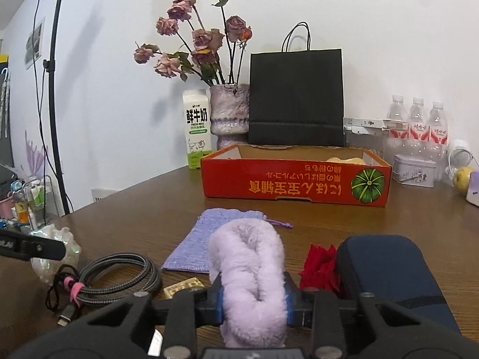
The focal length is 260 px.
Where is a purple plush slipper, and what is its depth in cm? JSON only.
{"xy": [246, 250], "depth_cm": 13.1}
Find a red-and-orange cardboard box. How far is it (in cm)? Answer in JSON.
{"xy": [236, 170], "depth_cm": 42.6}
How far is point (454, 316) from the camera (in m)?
0.157
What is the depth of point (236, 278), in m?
0.114
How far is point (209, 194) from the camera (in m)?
0.456
